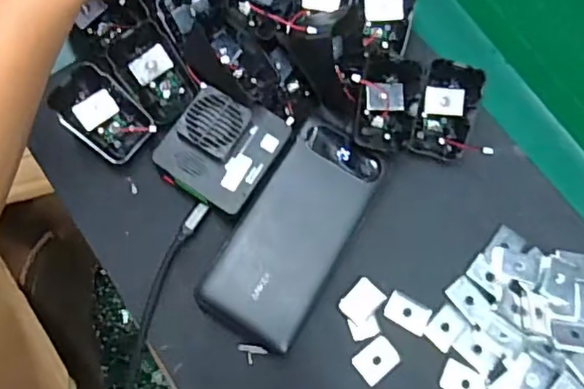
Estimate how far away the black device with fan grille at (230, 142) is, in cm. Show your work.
Opposite edges: (256, 106), (195, 198)
True span ≈ 7.8 cm
Span in the image = sqrt((256 - 195)^2 + (198 - 106)^2) = 110 px
Focal length ≈ 580 px
Distance from the camera = focal length * true span / span in the image = 580 * 7.8 / 110 = 41.1 cm
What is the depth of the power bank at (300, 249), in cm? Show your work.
Opposite edges: (349, 138), (232, 329)
True span ≈ 15.5 cm
Span in the image = sqrt((349 - 232)^2 + (329 - 138)^2) = 224 px
Distance from the camera = focal length * true span / span in the image = 580 * 15.5 / 224 = 40.1 cm
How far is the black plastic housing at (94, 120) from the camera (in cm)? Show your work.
Opposite edges: (56, 73), (140, 149)
True span ≈ 8.2 cm
Span in the image = sqrt((140 - 56)^2 + (149 - 73)^2) = 113 px
Distance from the camera = focal length * true span / span in the image = 580 * 8.2 / 113 = 42.1 cm
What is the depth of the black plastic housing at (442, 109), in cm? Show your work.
Opposite edges: (460, 63), (435, 159)
True span ≈ 7.2 cm
Span in the image = sqrt((460 - 435)^2 + (159 - 63)^2) = 99 px
Distance from the camera = focal length * true span / span in the image = 580 * 7.2 / 99 = 42.2 cm
